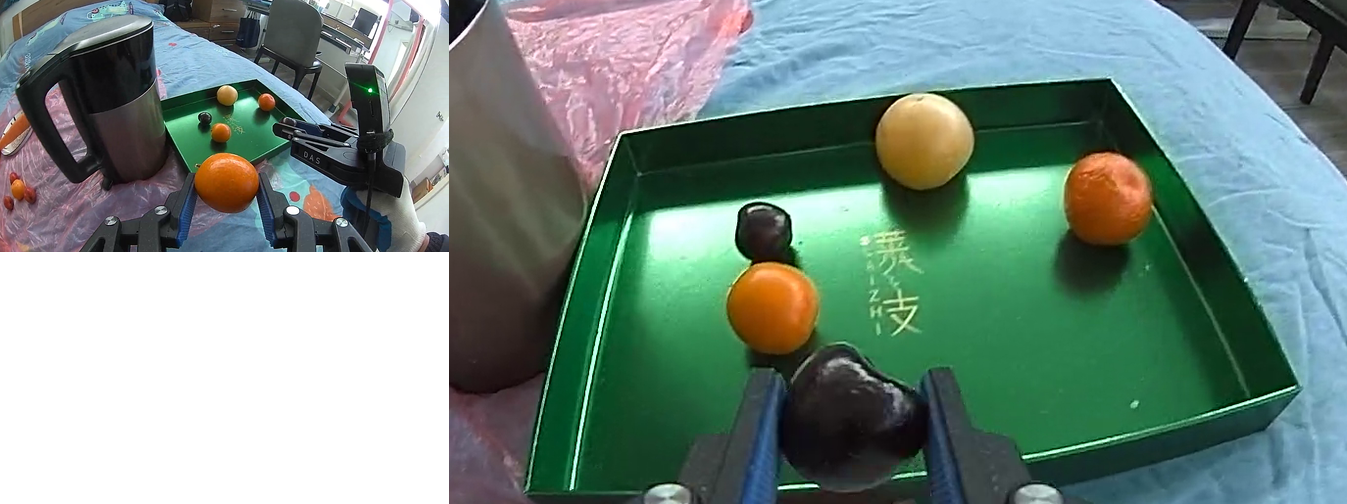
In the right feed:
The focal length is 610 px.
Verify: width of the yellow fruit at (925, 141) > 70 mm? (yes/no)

No.

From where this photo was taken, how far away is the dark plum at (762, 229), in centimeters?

About 28.3 cm.

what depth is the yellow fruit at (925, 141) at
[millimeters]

About 301 mm.

